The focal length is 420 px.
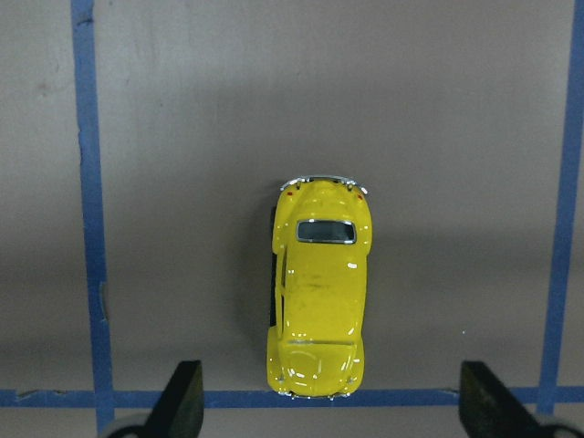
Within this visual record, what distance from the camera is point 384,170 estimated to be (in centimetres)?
21.3

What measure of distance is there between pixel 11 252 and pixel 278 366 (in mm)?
147

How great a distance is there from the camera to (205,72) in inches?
8.03

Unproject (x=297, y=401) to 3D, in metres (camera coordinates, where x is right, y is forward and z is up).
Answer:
(0.001, 0.231, -0.099)

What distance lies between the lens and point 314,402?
231 millimetres

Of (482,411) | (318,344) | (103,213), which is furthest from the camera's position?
(103,213)

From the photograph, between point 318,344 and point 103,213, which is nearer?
point 318,344

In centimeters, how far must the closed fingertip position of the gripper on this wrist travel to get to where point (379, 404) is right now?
9.1

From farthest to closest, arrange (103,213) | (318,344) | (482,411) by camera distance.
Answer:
(103,213)
(318,344)
(482,411)

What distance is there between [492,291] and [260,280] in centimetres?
12.3

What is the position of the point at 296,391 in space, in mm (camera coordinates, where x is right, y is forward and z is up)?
(1, 202, -81)

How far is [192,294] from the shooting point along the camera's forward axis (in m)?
0.22

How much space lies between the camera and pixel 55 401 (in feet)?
0.74

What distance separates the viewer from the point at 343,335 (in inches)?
7.56

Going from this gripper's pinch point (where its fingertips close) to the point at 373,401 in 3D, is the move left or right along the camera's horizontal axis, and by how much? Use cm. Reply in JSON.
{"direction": "right", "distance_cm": 3.1}

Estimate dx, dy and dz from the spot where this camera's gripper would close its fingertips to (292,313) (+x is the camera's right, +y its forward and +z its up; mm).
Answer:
(-13, 28, 16)

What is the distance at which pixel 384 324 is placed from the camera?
22.6 centimetres

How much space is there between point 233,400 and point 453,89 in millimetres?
198

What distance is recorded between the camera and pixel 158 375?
22.6cm

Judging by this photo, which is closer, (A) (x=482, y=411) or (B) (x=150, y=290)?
(A) (x=482, y=411)

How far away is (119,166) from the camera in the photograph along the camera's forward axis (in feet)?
0.69

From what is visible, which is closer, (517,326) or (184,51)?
(184,51)

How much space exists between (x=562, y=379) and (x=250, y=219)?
19.2 centimetres

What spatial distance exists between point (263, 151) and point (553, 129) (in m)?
0.15

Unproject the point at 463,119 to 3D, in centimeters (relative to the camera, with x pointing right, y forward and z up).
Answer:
(8.4, 21.0, 5.0)

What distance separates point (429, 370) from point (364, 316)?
4.8 centimetres

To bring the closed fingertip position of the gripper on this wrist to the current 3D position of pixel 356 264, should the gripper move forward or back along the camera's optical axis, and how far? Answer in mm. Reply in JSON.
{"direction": "forward", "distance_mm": 27}
